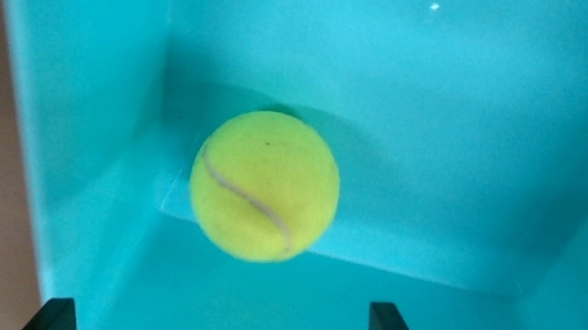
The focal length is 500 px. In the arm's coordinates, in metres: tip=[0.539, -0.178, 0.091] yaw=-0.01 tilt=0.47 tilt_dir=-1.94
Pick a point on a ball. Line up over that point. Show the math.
Ball: pixel (263, 175)
Spot straight below the gripper: (245, 243)
Offset right in the image: about 0.007 m
Offset up in the image: about 0.026 m
Image right, in the arm's axes = (cos(yaw), sin(yaw)) = (cos(-0.01), sin(-0.01)) = (1.000, -0.010)
Image up, in the arm's axes = (-sin(yaw), cos(yaw)) = (0.010, 1.000)
Move = offset right * image right + offset up * image up = 0.007 * (1.000, -0.010) + 0.026 * (0.010, 1.000) = (0.007, 0.026) m
Target = tip + move = (0.539, -0.178) + (0.007, 0.026) = (0.546, -0.152) m
Distance to move = sqrt(0.007^2 + 0.026^2) = 0.027 m
Already lined up (within 0.02 m)? 0.027 >= 0.02, so no
